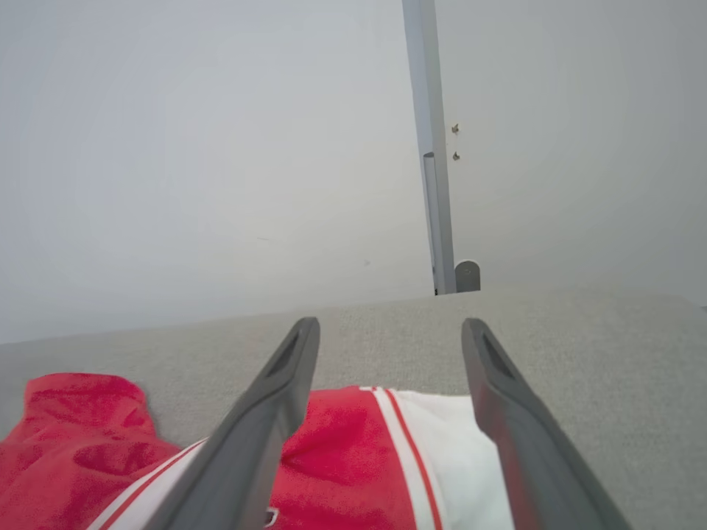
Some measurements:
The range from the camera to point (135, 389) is 33.5 cm.
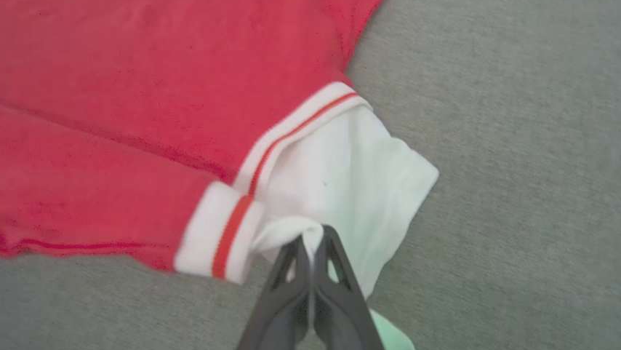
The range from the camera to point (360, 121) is 17.3 cm.
